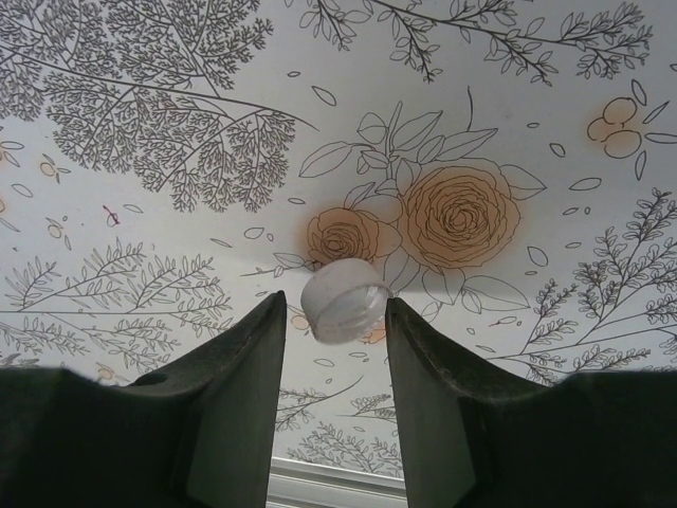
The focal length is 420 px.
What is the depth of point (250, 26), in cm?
12.2
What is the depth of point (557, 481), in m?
0.039
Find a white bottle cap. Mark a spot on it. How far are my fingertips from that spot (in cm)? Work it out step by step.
Where the fingertips would meet: at (335, 306), depth ≈ 14.9 cm
White bottle cap: at (344, 298), depth ≈ 14.2 cm
Ahead = object depth − fingertip depth = 14.2 − 14.9 = -0.7 cm
Right of the fingertips ≈ 0.3 cm
Down from the fingertips ≈ -0.3 cm
Total distance = √(ahead² + right² + down²) = √((-0.7)² + 0.3² + (-0.3)²) = 0.8 cm
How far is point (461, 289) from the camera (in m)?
0.154
